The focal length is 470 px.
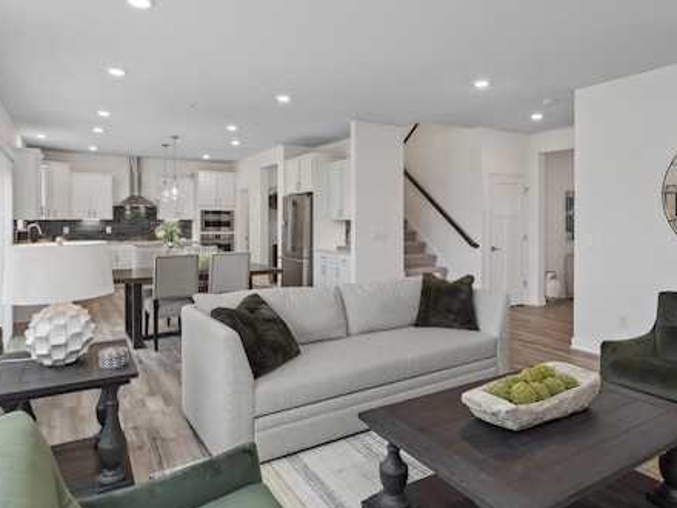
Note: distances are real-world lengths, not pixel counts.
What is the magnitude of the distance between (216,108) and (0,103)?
224 centimetres

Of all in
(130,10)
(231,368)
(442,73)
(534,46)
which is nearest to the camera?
(231,368)

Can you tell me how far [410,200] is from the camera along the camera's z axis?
25.2ft

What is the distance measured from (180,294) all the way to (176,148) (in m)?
4.45

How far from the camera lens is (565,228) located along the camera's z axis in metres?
7.72

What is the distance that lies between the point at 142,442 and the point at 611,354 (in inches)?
114

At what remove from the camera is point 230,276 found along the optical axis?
492 cm

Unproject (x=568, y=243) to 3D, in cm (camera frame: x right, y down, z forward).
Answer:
(383, -18, 784)

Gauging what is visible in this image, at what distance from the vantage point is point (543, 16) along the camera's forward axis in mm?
2901

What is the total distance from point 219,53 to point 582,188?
3.53m

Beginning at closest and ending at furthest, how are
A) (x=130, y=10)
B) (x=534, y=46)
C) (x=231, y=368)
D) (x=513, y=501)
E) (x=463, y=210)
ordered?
(x=513, y=501) < (x=231, y=368) < (x=130, y=10) < (x=534, y=46) < (x=463, y=210)

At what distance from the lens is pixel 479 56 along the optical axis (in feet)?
11.9

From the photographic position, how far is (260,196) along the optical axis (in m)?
8.93

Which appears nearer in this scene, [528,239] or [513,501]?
[513,501]

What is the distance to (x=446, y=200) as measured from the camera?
6.99m

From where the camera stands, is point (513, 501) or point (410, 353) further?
point (410, 353)

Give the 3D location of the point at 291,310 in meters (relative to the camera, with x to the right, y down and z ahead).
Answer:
(-0.31, 0.37, 3.21)

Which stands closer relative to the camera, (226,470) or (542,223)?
(226,470)

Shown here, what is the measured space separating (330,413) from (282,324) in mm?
595

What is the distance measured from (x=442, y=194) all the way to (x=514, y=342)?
9.24 feet

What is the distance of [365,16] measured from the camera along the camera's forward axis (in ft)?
9.62

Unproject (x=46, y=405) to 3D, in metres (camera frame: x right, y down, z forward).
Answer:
(-2.01, 1.04, 3.37)

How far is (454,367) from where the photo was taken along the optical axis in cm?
322
